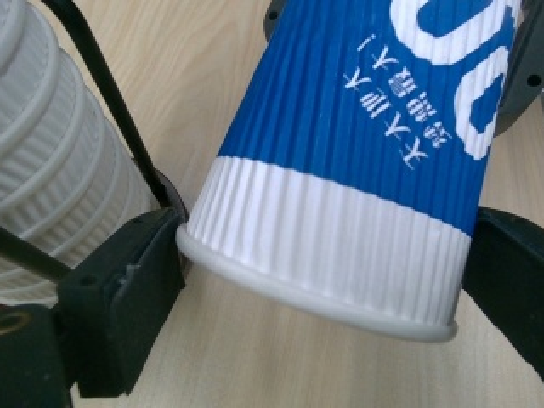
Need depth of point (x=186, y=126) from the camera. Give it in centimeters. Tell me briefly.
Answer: Approximately 24.4 cm.
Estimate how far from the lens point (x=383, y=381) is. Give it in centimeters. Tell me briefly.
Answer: Around 17.0 cm.
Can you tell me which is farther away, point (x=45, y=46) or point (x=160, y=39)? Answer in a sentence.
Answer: I think point (x=160, y=39).
